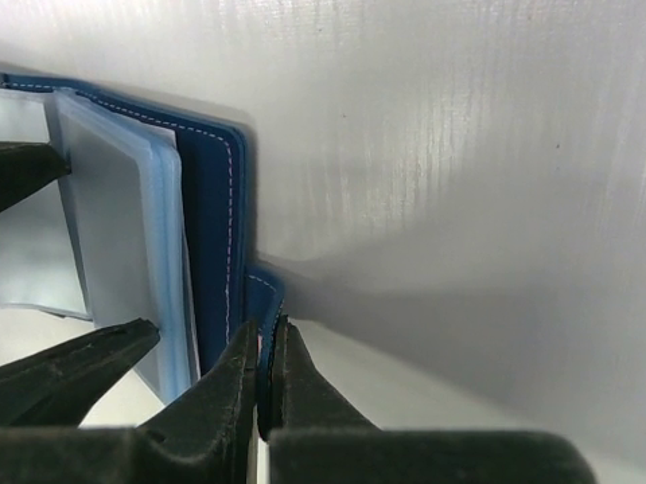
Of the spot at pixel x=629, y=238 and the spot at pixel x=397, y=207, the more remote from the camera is the spot at pixel x=397, y=207.
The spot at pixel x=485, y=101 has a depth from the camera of 11 centimetres.
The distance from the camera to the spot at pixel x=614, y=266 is 11 centimetres.
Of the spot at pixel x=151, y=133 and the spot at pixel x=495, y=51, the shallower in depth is the spot at pixel x=495, y=51.
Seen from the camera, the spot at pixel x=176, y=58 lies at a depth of 15 centimetres.
